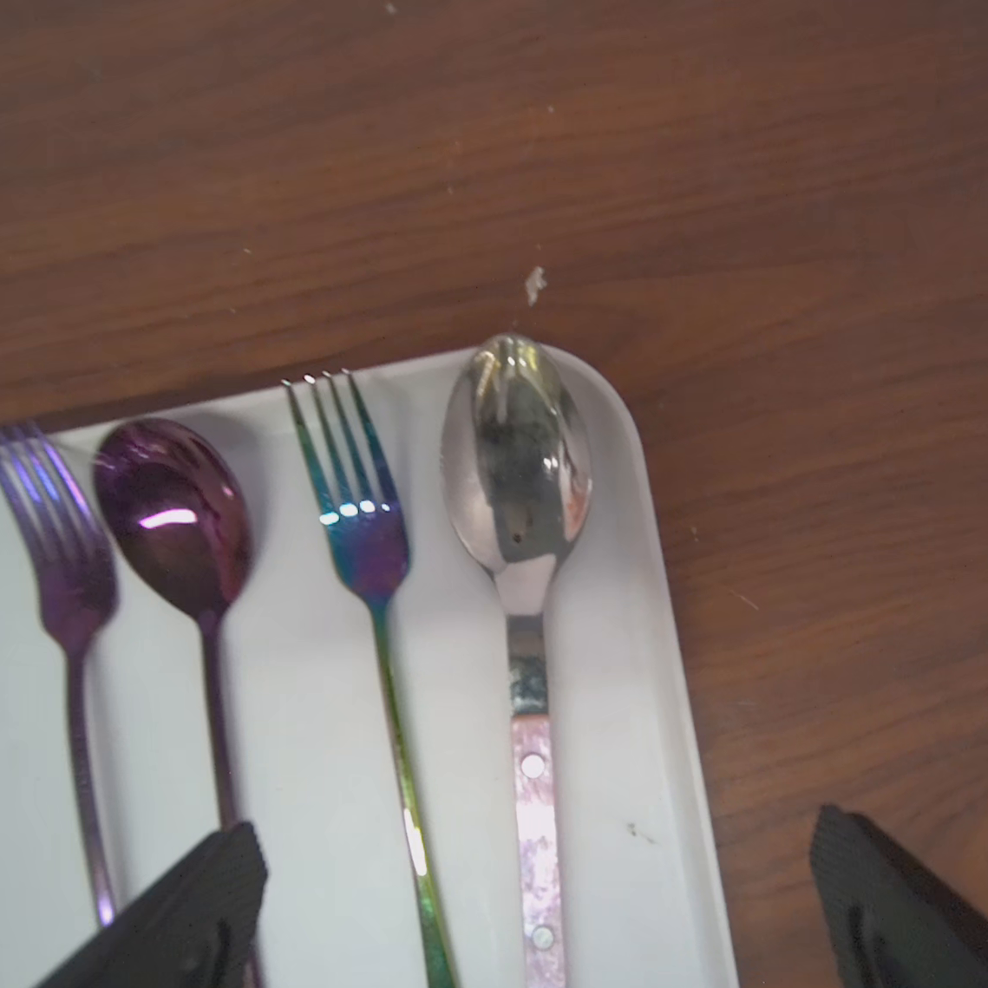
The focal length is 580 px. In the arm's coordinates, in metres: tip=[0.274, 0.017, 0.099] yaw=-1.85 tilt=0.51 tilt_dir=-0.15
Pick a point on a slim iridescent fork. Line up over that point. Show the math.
Slim iridescent fork: pixel (363, 542)
Going straight down, the gripper lands at: (527, 716)
Offset right in the picture ≈ -0.048 m
Offset up in the picture ≈ 0.049 m
Picture right, in the arm's axes = (cos(yaw), sin(yaw)) = (cos(-1.85), sin(-1.85)) = (-0.276, -0.961)
Picture up, in the arm's axes = (-sin(yaw), cos(yaw)) = (0.961, -0.276)
Move = offset right × picture right + offset up × picture up = -0.048 × (-0.276, -0.961) + 0.049 × (0.961, -0.276) = (0.060, 0.033) m
Goal = tip + move = (0.274, 0.017) + (0.060, 0.033) = (0.334, 0.050) m
Distance to move = √(0.060² + 0.033²) = 0.068 m
Lined up to begin with (within 0.02 m)? 0.068 ≥ 0.02, so no
